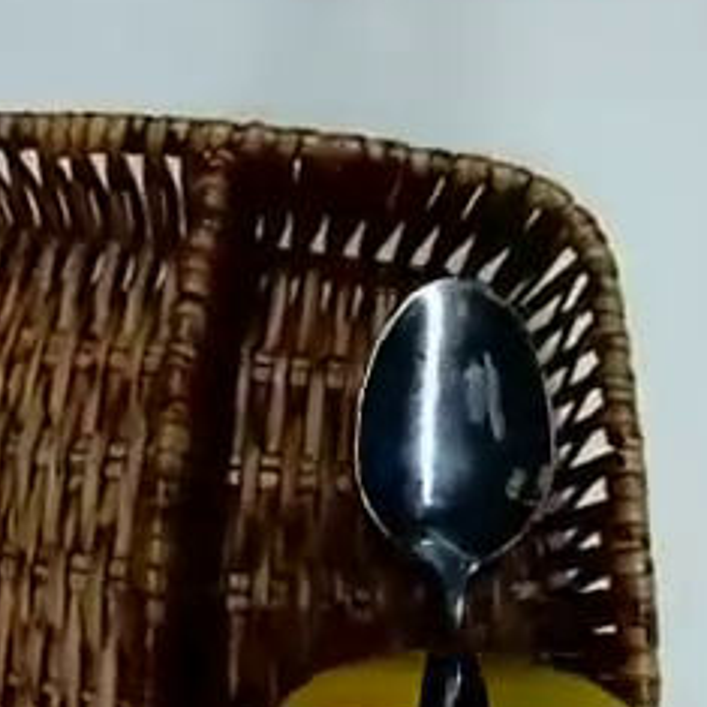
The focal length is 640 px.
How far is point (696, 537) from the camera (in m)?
0.17
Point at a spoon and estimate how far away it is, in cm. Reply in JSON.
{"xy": [452, 419], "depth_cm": 13.8}
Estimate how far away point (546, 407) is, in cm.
14.4
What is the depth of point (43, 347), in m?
0.14
